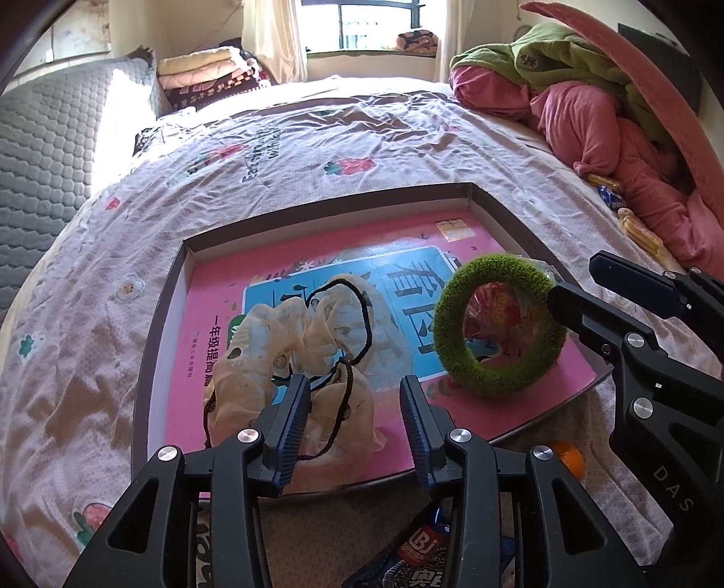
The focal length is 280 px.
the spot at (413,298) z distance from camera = 196 mm
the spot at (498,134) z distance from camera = 419 mm
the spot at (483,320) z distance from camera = 149 mm
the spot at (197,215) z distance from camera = 296 mm
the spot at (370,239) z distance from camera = 243 mm
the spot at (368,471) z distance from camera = 125 mm
